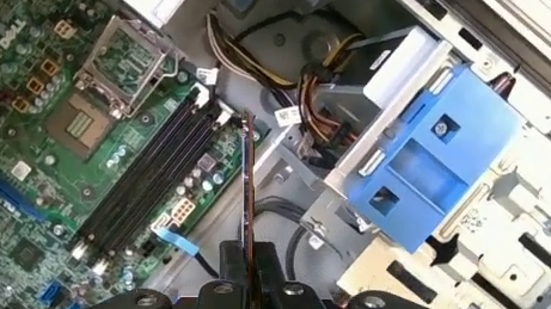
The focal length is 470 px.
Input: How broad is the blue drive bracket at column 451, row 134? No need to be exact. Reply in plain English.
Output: Width-wise, the blue drive bracket at column 451, row 134 comes in at 0.04 metres.
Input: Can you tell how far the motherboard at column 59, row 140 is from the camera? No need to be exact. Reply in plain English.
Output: The motherboard at column 59, row 140 sits 0.37 metres from the camera.
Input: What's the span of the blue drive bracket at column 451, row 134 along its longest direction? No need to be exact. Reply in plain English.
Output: The maximum extent of the blue drive bracket at column 451, row 134 is roughly 0.08 metres.
